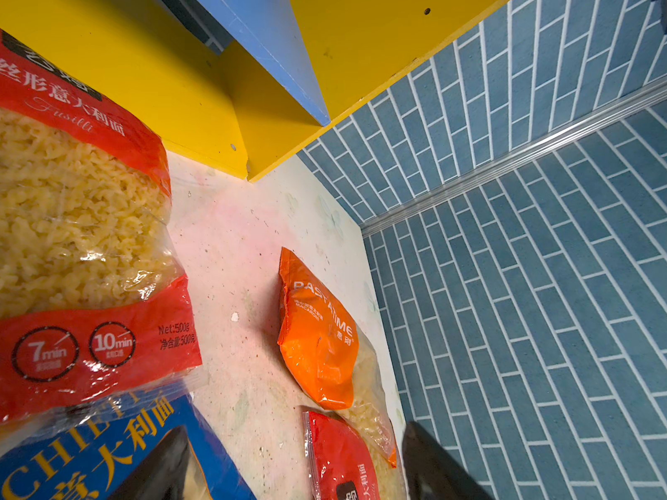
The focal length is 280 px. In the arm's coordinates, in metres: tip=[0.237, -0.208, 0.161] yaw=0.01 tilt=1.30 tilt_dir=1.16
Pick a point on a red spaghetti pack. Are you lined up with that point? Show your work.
Red spaghetti pack: pixel (50, 315)
Where the gripper would land if lowered straight down: (120, 454)
Gap right in the image ≈ -0.054 m
Gap up in the image ≈ 0.049 m
Image right, in the arm's axes = (cos(yaw), sin(yaw)) = (cos(0.01), sin(0.01)) = (1.000, 0.010)
Image up, in the arm's axes = (-sin(yaw), cos(yaw)) = (-0.010, 1.000)
Move = gap right × image right + gap up × image up = -0.054 × (1.000, 0.010) + 0.049 × (-0.010, 1.000) = (-0.054, 0.048) m
Goal = tip + move = (0.237, -0.208) + (-0.054, 0.048) = (0.183, -0.160) m
Length of the move = √((-0.054)² + 0.048²) = 0.072 m
Lined up (within 0.02 m)? 0.072 ≥ 0.02, so no
